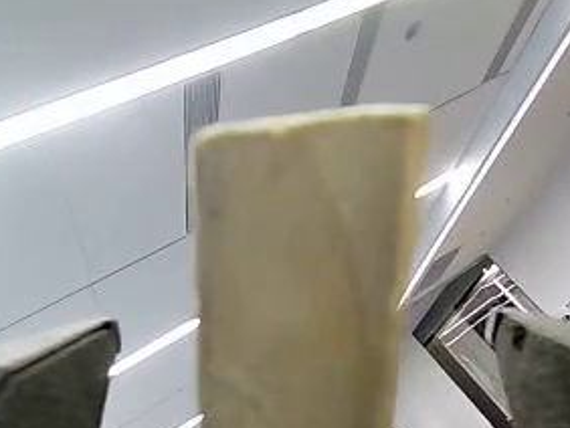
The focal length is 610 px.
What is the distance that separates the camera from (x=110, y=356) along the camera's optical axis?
0.336 feet

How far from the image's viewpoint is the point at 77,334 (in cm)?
9.3

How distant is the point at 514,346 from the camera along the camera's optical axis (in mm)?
93

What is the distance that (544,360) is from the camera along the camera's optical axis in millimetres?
82

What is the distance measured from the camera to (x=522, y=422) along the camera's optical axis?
0.091 m

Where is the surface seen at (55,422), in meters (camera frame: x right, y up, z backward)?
(-0.030, -0.028, -0.082)

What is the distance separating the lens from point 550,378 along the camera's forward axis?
8.0 centimetres

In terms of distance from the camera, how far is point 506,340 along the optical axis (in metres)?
0.096

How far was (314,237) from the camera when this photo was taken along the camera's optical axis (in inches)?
3.27

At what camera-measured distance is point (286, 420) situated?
8.7cm
